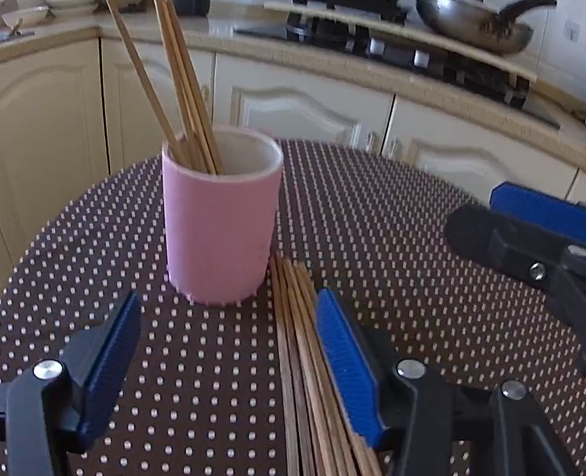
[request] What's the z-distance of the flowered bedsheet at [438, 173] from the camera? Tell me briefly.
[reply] I don't see any flowered bedsheet in this image.
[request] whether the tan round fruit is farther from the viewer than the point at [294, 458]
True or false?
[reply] I can't spot any tan round fruit.
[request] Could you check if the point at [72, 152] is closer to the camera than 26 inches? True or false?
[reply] False.
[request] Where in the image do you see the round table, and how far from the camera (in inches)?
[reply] [406, 282], 12.7 inches
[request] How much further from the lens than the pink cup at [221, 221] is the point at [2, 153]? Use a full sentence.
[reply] The distance from the camera to the point at [2, 153] exceeds that to the pink cup at [221, 221] by 17.8 inches.
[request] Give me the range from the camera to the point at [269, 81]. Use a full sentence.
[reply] The range from the camera to the point at [269, 81] is 28.1 inches.
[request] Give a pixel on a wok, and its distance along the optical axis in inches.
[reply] [476, 24], 24.1 inches
